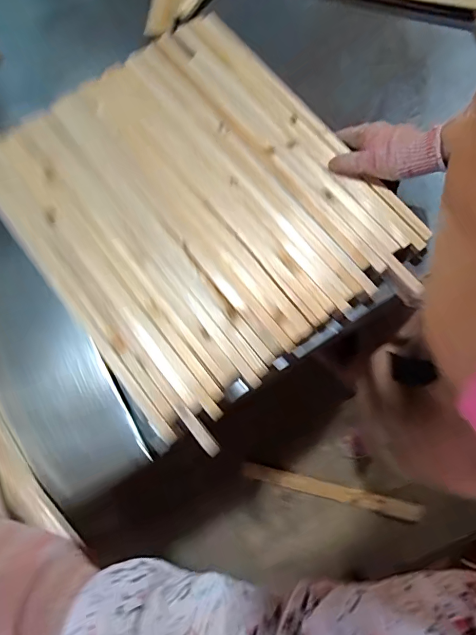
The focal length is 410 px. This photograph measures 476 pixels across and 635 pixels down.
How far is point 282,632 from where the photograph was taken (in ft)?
0.83

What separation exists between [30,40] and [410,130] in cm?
72.4

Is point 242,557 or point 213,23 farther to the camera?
point 242,557

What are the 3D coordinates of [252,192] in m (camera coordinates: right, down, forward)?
(0.020, -0.170, 0.545)

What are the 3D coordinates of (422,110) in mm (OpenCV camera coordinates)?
(282, -316, 613)

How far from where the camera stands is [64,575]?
0.32 meters

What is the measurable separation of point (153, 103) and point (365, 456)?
1.00 meters

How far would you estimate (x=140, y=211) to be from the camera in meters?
0.55

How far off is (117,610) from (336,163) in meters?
0.53

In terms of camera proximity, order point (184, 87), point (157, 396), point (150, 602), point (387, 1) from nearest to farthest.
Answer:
point (150, 602) < point (157, 396) < point (184, 87) < point (387, 1)

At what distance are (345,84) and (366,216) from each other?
0.25 metres

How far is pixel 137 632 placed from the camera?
0.902 ft

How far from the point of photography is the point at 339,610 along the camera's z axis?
22.3cm

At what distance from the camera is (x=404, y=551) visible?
3.490 feet

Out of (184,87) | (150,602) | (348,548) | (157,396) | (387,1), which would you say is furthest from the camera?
(348,548)

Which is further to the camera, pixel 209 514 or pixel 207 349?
pixel 209 514

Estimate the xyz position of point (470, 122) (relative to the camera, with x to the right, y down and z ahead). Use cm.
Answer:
(11.8, -9.9, 20.5)

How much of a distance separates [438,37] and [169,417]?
2.298 ft

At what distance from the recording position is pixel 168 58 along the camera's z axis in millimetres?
593

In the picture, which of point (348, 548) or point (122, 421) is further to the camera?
point (348, 548)

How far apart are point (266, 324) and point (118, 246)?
21.7 cm

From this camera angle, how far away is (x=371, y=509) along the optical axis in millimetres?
1111

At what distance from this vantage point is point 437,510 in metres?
1.09
